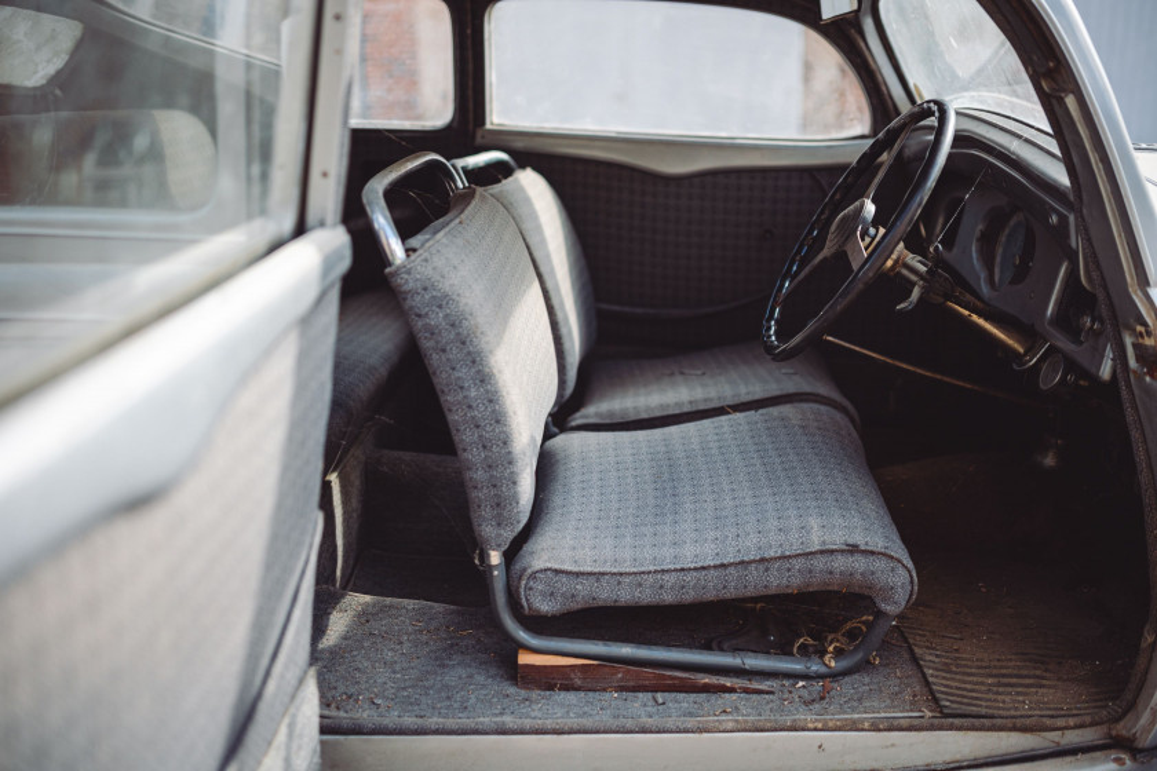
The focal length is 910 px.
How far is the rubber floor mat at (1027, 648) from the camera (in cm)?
151.7
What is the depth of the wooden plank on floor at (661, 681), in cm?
137.2
